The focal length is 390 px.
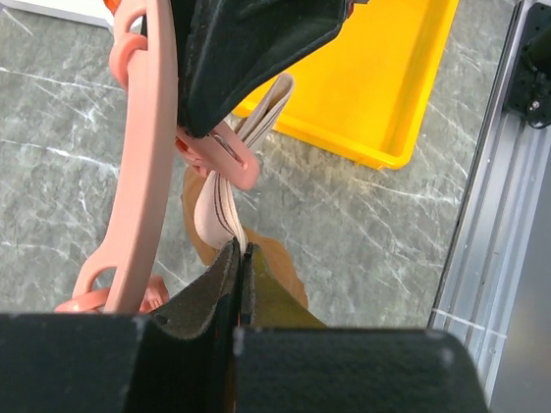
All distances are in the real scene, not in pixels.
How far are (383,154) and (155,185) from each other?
40.4 centimetres

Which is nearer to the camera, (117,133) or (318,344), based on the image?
(318,344)

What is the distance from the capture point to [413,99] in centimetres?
50.7

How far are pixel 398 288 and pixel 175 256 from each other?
0.28 meters

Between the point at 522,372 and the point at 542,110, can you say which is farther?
the point at 542,110

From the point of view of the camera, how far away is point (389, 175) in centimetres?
52.3

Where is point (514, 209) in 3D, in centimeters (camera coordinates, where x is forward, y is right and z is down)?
(52.5, 32.1, 0.4)

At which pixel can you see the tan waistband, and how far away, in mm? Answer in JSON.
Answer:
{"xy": [215, 199], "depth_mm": 150}

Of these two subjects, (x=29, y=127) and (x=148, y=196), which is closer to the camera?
(x=148, y=196)

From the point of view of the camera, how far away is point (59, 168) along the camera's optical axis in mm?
488

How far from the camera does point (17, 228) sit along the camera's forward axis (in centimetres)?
46.5

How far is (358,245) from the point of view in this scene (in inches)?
19.53

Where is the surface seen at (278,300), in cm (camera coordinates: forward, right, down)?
(9.0, 0.1, 2.2)

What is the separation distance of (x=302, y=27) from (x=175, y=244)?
0.38 metres

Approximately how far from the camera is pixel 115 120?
1.674 ft

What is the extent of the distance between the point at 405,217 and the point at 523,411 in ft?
0.87

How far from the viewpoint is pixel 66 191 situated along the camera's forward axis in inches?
18.95

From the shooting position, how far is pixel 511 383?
0.47 meters
